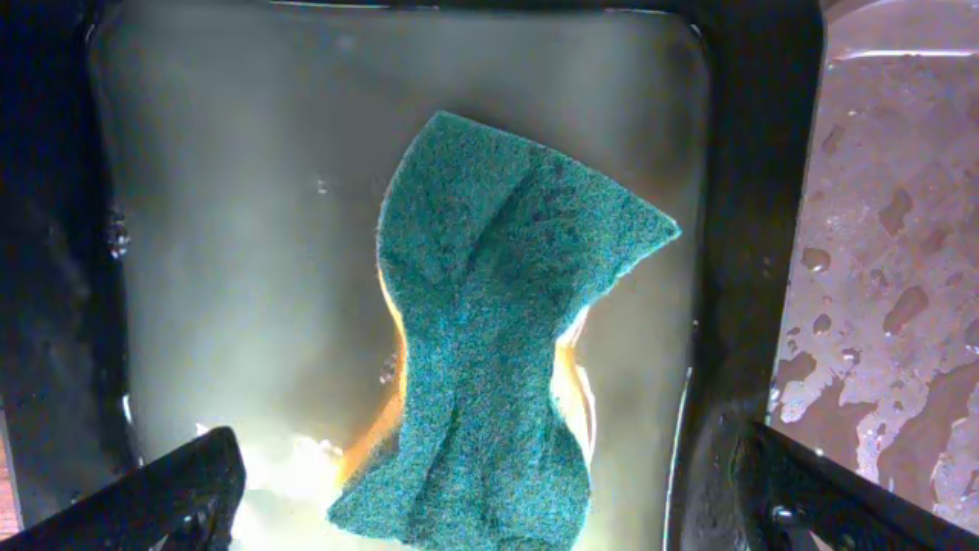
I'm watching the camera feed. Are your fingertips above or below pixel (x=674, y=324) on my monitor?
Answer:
Below.
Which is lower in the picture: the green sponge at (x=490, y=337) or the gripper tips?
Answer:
The gripper tips.
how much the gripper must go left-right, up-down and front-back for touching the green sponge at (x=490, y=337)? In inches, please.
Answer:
Right: 0.0 inches, up: 0.1 inches and forward: 1.5 inches.
